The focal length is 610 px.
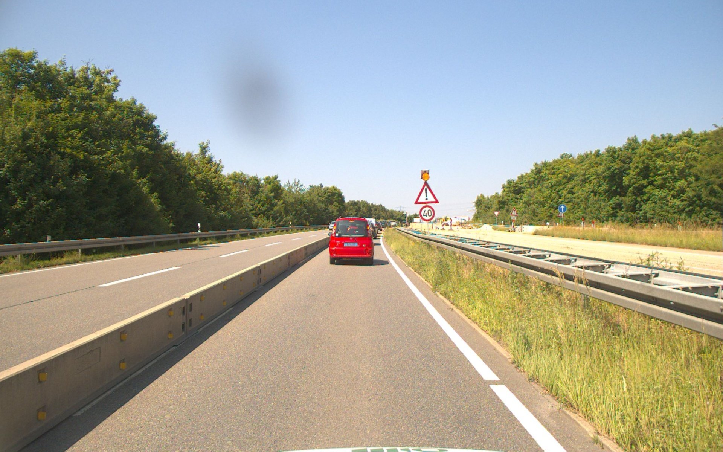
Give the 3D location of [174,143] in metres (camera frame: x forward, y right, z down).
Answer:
(43.96, -13.96, -5.45)

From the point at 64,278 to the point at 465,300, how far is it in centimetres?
1115

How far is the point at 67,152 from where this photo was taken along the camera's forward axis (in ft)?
83.3

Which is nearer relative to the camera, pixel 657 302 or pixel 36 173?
pixel 657 302

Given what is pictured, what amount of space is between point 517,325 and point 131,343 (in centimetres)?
407

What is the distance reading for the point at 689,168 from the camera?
61396 mm

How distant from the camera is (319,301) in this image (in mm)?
11920

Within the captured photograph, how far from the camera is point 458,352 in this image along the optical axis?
24.0ft

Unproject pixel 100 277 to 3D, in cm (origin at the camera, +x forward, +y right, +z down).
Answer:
(1662, -730, 142)

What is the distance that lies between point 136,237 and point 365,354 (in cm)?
2344

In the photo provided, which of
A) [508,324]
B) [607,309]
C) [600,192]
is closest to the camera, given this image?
[607,309]

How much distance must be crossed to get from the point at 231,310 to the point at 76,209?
17.5m

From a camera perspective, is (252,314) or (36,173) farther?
(36,173)

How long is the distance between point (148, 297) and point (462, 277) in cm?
649

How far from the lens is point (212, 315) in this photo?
920 centimetres

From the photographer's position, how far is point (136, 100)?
40501 millimetres

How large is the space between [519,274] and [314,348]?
515 cm

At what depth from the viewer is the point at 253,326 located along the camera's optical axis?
29.3 ft

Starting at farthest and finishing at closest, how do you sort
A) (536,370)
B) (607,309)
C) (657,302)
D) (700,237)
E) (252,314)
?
(700,237)
(252,314)
(607,309)
(536,370)
(657,302)

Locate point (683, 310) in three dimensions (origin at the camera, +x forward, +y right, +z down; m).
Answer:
(5.22, 2.71, 0.72)

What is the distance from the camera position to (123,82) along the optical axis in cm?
3289

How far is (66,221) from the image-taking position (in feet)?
83.0

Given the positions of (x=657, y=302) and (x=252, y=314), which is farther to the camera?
(x=252, y=314)
